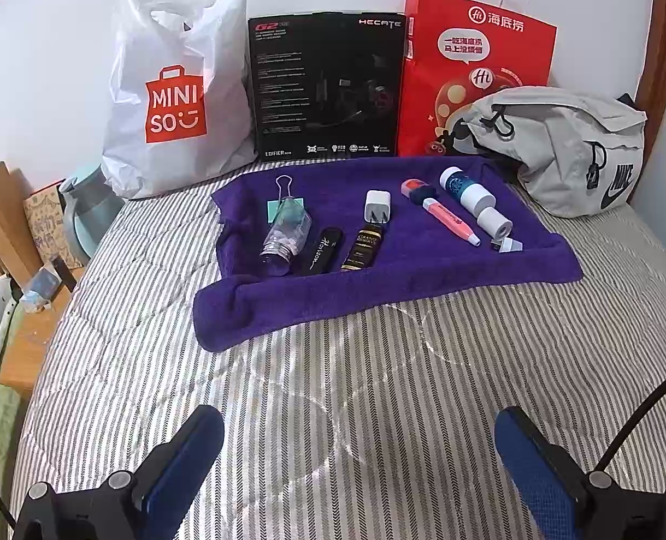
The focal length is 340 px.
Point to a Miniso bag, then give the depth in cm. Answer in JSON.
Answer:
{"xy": [174, 94], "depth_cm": 35.1}

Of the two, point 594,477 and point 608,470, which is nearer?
point 594,477

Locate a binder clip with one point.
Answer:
(285, 192)

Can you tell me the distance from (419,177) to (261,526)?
429mm

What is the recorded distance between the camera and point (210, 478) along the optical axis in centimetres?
18.6

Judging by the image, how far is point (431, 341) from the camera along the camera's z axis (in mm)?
263

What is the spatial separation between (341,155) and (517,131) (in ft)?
0.859

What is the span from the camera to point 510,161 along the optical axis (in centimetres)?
44.4

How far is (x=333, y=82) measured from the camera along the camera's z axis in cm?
42.2

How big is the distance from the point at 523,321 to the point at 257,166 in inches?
16.88

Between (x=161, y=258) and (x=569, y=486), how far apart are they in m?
0.406

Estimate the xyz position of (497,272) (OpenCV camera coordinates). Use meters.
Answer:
(0.156, -0.001, 0.292)

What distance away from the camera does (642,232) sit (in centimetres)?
39.6

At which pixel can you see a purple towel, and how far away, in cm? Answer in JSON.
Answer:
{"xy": [420, 274], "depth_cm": 27.7}

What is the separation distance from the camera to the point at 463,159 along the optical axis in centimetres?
43.1

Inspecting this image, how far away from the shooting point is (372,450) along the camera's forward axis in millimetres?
199

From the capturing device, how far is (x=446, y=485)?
176 millimetres

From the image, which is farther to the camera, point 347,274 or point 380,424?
point 347,274

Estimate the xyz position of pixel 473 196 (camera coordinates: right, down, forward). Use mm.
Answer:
(163, -91, 365)

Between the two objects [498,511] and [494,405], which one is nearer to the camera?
[498,511]
